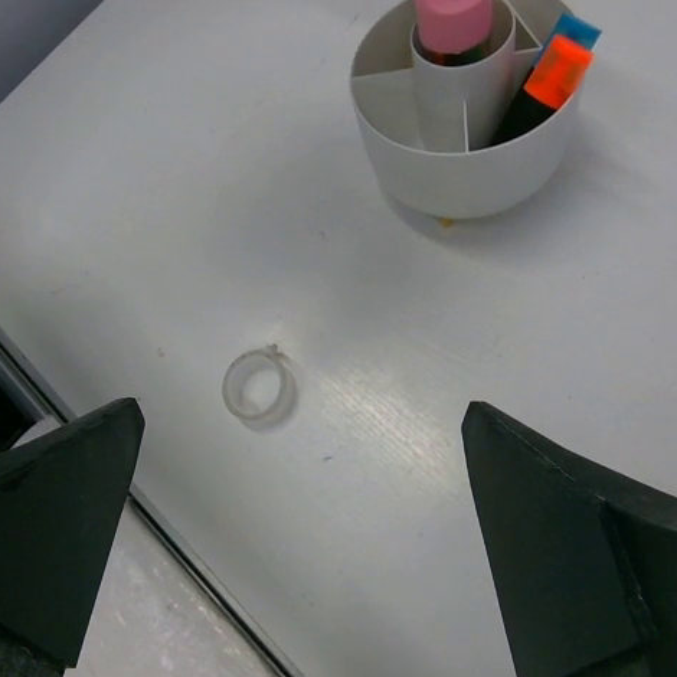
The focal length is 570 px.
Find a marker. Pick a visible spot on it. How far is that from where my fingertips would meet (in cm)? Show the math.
Where the fingertips would meet: at (298, 414), depth ≈ 14.9 cm
Marker: at (556, 78), depth ≈ 32.3 cm
Ahead = object depth − fingertip depth = 32.3 − 14.9 = 17.4 cm
Right of the fingertips ≈ 14.2 cm
Down from the fingertips ≈ -17.1 cm
Straight-line distance = √(ahead² + right² + down²) = √(17.4² + 14.2² + (-17.1)²) = 28.2 cm
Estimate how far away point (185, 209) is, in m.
0.499
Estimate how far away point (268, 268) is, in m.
0.454
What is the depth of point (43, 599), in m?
0.100
